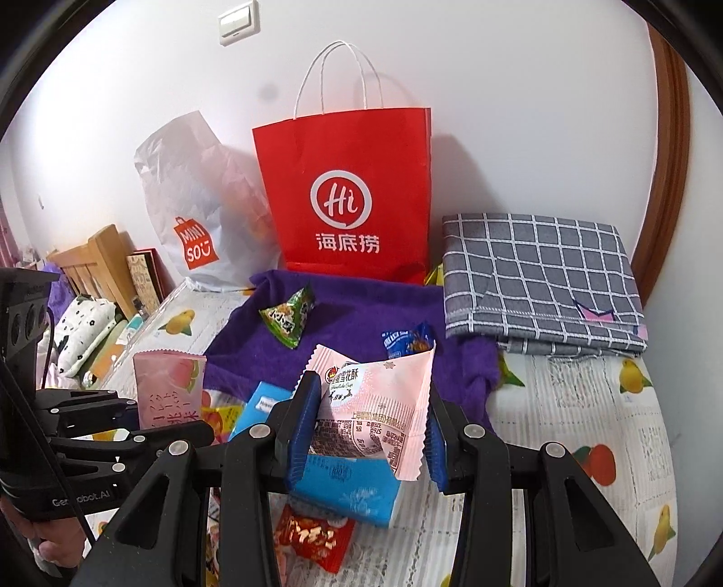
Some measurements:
> What is the true 3D distance from point column 563, row 434 to point column 381, row 103?
approx 51.7 centimeters
> Say the depth of the flat pink-and-white foil pastry packet near column 375, row 399.
The flat pink-and-white foil pastry packet near column 375, row 399 sits about 9.2 centimeters away.
> Is the folded grey checked cloth near column 537, row 275 or the blue rectangular tissue pack near column 348, row 487 the nearer one?
It's the blue rectangular tissue pack.
> Does the gap between the lens and the small red foil sachet near column 316, row 537 exceed 9 centimeters?
yes
> How distant is the folded grey checked cloth near column 537, row 275 from the blue rectangular tissue pack near column 348, row 487?
Around 36.1 centimeters.
> What's the range from the camera to point column 563, row 434?
Estimated at 22.6 centimeters.
> Pick the nearer of point column 439, row 342 and point column 408, row 485.
Point column 408, row 485, I think.
